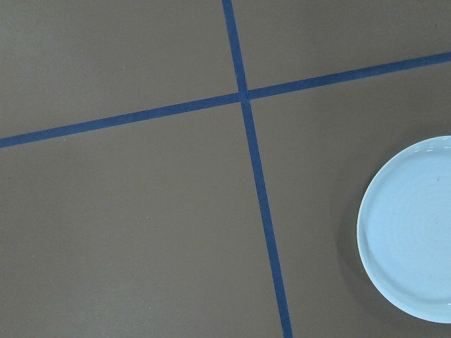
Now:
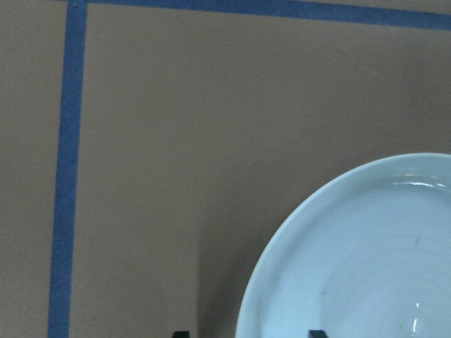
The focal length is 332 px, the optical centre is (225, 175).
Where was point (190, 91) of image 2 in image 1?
[305, 130]
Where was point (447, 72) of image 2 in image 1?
[440, 86]
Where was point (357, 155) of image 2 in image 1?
[397, 142]
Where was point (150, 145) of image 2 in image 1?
[291, 161]
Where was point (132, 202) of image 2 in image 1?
[289, 189]
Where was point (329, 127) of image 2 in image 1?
[379, 131]
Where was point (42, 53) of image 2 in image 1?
[232, 129]
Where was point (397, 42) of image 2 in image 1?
[409, 77]
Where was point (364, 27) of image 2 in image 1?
[389, 73]
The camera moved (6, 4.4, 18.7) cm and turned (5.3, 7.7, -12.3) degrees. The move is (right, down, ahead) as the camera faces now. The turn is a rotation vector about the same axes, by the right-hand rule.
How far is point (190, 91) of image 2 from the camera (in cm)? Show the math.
In image 1: (305, 130)
Lens distortion: small
Corrected for the turn = (305, 130) rotated by (-5.3, -7.7, 12.3) degrees = (263, 174)
Parallax in y = 174 - 91 = 83 px
Pixels from centre = 174 - 175 = -1 px
Depth = (focal length * move down - pixels from centre * move ahead) / parallax = (332 * 4.4 - (-1) * 18.7) / 83 = (1460.8 - (-18.7)) / 83 = 1479.5 / 83 = 17.8 cm
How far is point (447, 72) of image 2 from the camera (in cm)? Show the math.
In image 1: (440, 86)
Lens distortion: small
Corrected for the turn = (440, 86) rotated by (-5.3, -7.7, 12.3) degrees = (389, 162)
Parallax in y = 162 - 72 = 90 px
Pixels from centre = 162 - 175 = -13 px
Depth = (focal length * move down - pixels from centre * move ahead) / parallax = (332 * 4.4 - (-13) * 18.7) / 90 = (1460.8 - (-243.1)) / 90 = 1703.9 / 90 = 18.9 cm
